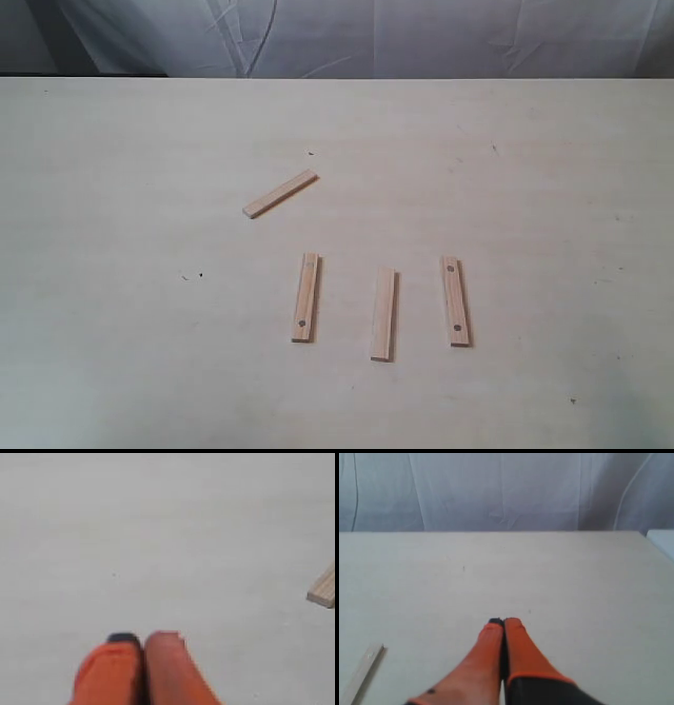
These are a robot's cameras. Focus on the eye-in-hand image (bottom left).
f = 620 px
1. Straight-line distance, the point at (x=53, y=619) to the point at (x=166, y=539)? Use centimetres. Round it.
13 centimetres.
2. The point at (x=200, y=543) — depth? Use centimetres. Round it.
52 centimetres.
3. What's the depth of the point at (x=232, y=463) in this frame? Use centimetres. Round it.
64 centimetres.
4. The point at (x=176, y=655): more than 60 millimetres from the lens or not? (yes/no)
Yes.
